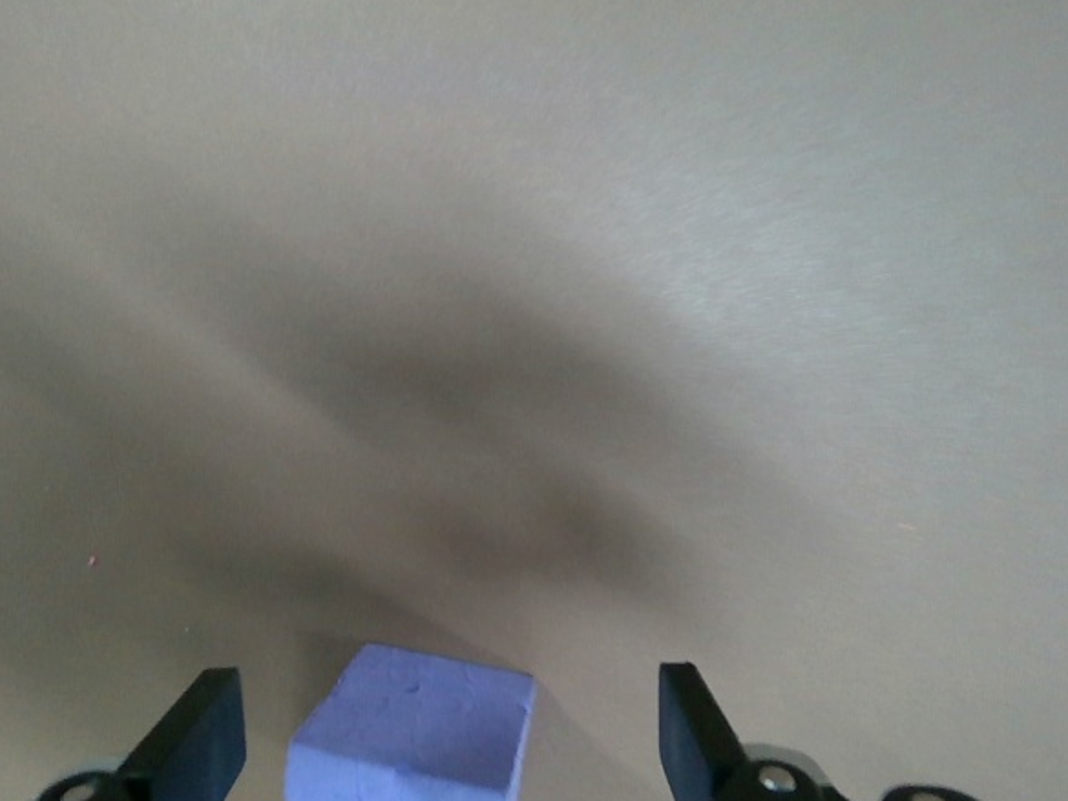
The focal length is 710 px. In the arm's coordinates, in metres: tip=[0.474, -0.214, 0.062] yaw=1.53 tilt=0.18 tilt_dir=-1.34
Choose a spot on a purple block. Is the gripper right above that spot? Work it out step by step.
Purple block: at (408, 752)
Spot straight below the gripper: (498, 567)
Offset right in the picture ~ -0.016 m
Offset up in the picture ~ -0.032 m
Picture right, in the arm's axes = (cos(yaw), sin(yaw)) = (cos(1.53), sin(1.53)) = (0.041, 0.999)
Picture up, in the arm's axes = (-sin(yaw), cos(yaw)) = (-0.999, 0.041)
Move = offset right * picture right + offset up * picture up = -0.016 * (0.041, 0.999) + (-0.032) * (-0.999, 0.041) = (0.031, -0.017) m
Goal = tip + move = (0.474, -0.214) + (0.031, -0.017) = (0.505, -0.231) m
Length of the move = sqrt(0.031**2 + (-0.017)**2) = 0.035 m
Lined up (within 0.02 m)? 0.035 >= 0.02, so no
